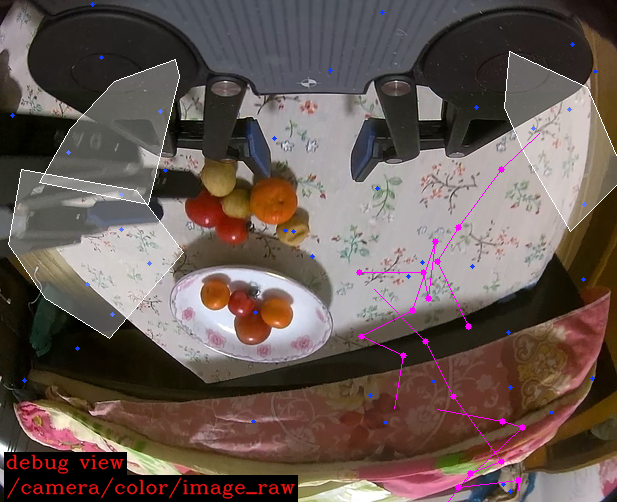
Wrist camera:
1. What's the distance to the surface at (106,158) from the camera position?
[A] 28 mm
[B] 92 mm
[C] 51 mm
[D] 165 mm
[B] 92 mm
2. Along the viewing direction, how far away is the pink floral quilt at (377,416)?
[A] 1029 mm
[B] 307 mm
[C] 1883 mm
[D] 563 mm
[B] 307 mm
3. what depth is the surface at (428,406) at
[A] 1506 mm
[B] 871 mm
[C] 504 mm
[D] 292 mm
[D] 292 mm
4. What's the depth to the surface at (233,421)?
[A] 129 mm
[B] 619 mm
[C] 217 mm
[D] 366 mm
[D] 366 mm
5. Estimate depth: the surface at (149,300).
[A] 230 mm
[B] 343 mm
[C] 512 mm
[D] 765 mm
[B] 343 mm
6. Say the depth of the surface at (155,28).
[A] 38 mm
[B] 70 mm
[A] 38 mm
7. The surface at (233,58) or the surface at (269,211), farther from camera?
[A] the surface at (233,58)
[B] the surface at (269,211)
[B] the surface at (269,211)
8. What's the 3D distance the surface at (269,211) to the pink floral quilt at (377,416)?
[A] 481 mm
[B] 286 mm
[B] 286 mm
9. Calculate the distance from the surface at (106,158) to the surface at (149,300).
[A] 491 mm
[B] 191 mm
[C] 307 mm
[C] 307 mm
